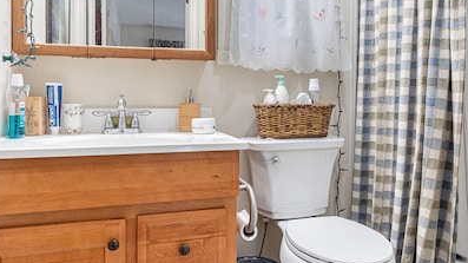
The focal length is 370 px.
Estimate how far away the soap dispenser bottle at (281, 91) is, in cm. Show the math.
Endpoints: (277, 75), (283, 103)
Real size: about 14.0 cm
Size in pixels = sqrt((283 - 277)^2 + (103 - 75)^2) = 29 px
Depth = focal length * real size / size in pixels = 370 * 14.0 / 29 = 178.6 cm
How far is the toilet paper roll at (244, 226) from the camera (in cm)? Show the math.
Endpoints: (244, 209), (249, 241)
Real size: about 13.7 cm
Size in pixels = sqrt((249 - 244)^2 + (241 - 209)^2) = 32 px
Depth = focal length * real size / size in pixels = 370 * 13.7 / 32 = 158.4 cm
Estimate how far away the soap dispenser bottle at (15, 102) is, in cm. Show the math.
Endpoints: (17, 73), (15, 138)
Real size: about 25.1 cm
Size in pixels = sqrt((17 - 15)^2 + (138 - 73)^2) = 65 px
Depth = focal length * real size / size in pixels = 370 * 25.1 / 65 = 142.9 cm
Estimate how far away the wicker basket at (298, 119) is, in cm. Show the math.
Endpoints: (256, 121), (330, 121)
Real size: about 34.3 cm
Size in pixels = 330 - 256 = 74 px
Depth = focal length * real size / size in pixels = 370 * 34.3 / 74 = 171.5 cm
